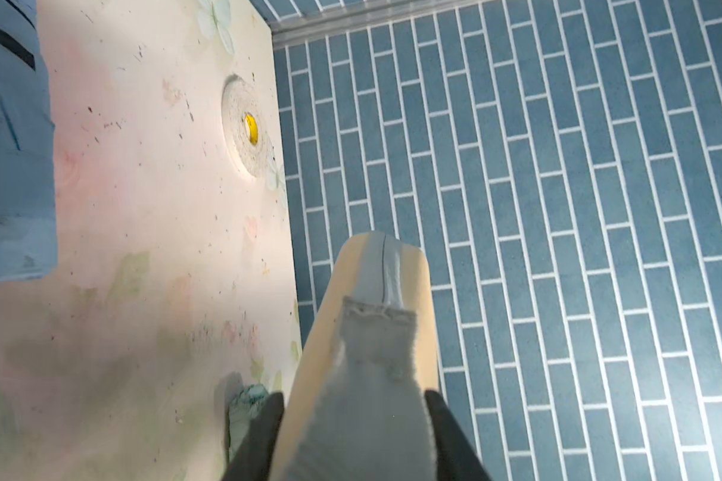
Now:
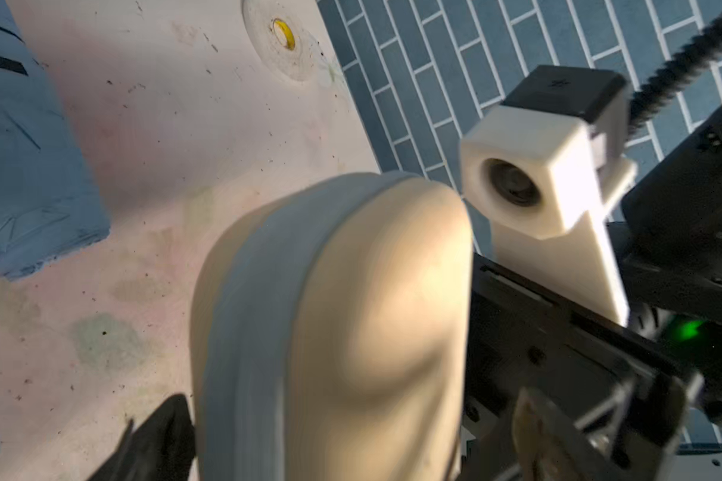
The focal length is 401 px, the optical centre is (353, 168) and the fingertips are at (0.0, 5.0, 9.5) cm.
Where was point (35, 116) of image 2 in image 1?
[27, 115]
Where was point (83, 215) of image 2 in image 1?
[35, 241]
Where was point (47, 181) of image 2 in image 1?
[14, 189]
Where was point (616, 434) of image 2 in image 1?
out of view
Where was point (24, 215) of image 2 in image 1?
out of view
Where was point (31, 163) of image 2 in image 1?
[5, 163]
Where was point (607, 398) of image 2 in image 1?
out of view
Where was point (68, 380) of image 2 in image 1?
out of view
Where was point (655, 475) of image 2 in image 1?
out of view
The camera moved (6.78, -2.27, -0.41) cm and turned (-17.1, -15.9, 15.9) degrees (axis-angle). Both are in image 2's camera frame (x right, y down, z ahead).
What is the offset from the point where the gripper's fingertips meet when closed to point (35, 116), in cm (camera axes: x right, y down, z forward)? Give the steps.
Same point in image 1: (27, 115)
Lens distortion: small
Corrected for the turn = (27, 115) rotated by (17.1, 15.9, -15.9) degrees = (153, 75)
Parallax in x = 153 - 35 = 118 px
Pixels from centre = 153 - 353 = -200 px
Depth = (focal length × move right - pixels from centre × move ahead) / parallax = (401 × 6.78 - (-200) × (-0.41)) / 118 = (2718.78 - 82) / 118 = 2636.78 / 118 = 22.3 cm
Right of the camera = (x - centre x) × depth / focal length = (35 - 353) × 22.3 / 401 = -17.7 cm
Down from the camera = (y - centre y) × depth / focal length = (116 - 168) × 22.3 / 401 = -2.9 cm
Offset = (right, down, depth) - fingertips = (-17.7, -2.9, 22.3) - (0.0, 5.0, 9.5) = (-17.7, -7.9, 12.8) cm
Between the fingers? no
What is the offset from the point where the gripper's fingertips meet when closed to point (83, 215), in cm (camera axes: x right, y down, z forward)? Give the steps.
Same point in image 1: (35, 241)
Lens distortion: small
Corrected for the turn = (35, 241) rotated by (17.1, 15.9, -15.9) degrees = (203, 175)
Parallax in x = 203 - 83 = 120 px
Pixels from centre = 203 - 353 = -150 px
Depth = (focal length × move right - pixels from centre × move ahead) / parallax = (401 × 6.78 - (-150) × (-0.41)) / 120 = (2718.78 - 61.5) / 120 = 2657.28 / 120 = 22.1 cm
Right of the camera ≈ -14.8 cm
Down from the camera ≈ 2.4 cm
Offset = (right, down, depth) - fingertips = (-14.8, 2.4, 22.1) - (0.0, 5.0, 9.5) = (-14.8, -2.6, 12.6) cm
Between the fingers? no
